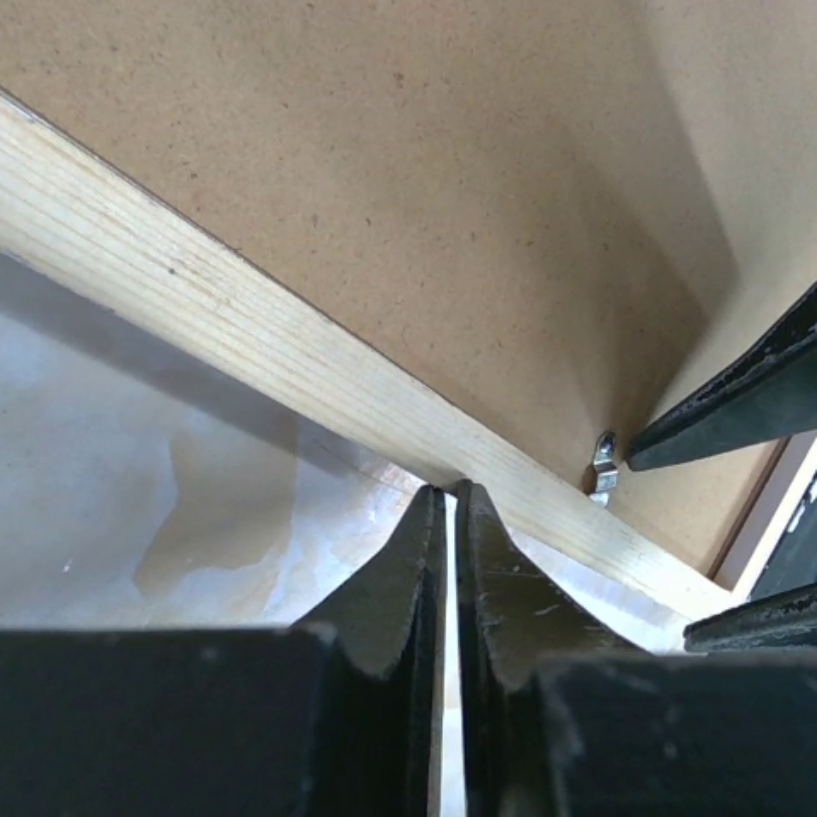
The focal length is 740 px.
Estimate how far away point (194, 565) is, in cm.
13.8
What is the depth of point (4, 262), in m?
0.103
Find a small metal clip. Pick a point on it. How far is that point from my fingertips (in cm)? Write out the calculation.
Where the fingertips would meet: at (451, 504), depth ≈ 14.9 cm
Small metal clip: at (606, 472), depth ≈ 19.4 cm
Ahead = object depth − fingertip depth = 19.4 − 14.9 = 4.5 cm
Right of the fingertips ≈ 4.1 cm
Down from the fingertips ≈ -0.2 cm
Distance = √(ahead² + right² + down²) = √(4.5² + 4.1² + (-0.2)²) = 6.1 cm
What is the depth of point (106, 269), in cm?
10.1
